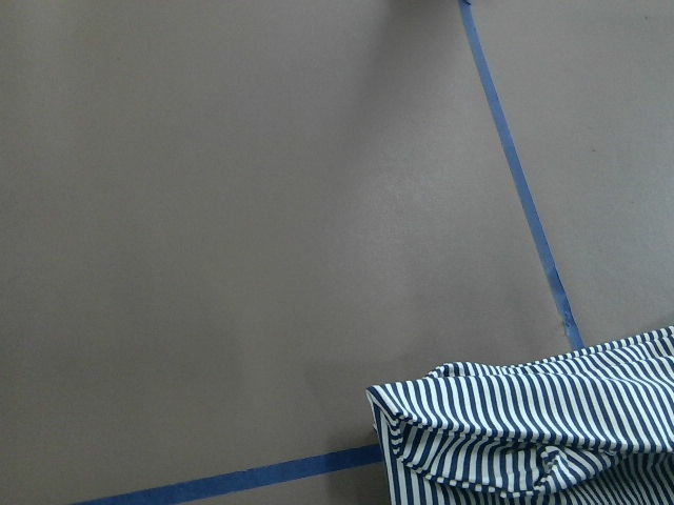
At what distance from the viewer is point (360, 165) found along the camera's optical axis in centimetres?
34.6

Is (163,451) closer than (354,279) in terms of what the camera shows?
Yes

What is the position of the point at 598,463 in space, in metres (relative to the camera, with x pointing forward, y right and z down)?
(0.285, 0.153, 0.122)

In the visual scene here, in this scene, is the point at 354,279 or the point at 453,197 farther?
the point at 453,197

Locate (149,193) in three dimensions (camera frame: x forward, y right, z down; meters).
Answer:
(0.313, -0.120, -0.040)

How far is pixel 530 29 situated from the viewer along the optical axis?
422 mm

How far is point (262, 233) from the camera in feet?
1.038

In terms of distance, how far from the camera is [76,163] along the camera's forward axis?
311 millimetres

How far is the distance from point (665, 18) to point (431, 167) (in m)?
0.309

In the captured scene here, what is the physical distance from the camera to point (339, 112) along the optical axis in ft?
1.178

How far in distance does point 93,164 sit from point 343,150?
0.165 meters

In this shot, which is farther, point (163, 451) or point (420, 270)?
point (420, 270)

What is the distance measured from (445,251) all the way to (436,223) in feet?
0.070

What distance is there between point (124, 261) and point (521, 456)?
259 mm

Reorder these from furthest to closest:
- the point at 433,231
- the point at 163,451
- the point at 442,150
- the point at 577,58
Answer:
the point at 577,58 > the point at 442,150 > the point at 433,231 > the point at 163,451

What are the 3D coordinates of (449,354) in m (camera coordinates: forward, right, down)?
(0.308, 0.070, 0.062)

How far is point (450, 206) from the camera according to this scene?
34.6cm

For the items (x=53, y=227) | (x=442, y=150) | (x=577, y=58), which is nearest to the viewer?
(x=53, y=227)

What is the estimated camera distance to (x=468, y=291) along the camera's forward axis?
1.068 feet

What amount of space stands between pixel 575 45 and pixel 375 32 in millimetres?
180

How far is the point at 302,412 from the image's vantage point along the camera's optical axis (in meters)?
0.283

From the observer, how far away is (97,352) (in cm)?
27.6

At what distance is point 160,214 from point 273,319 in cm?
9.8
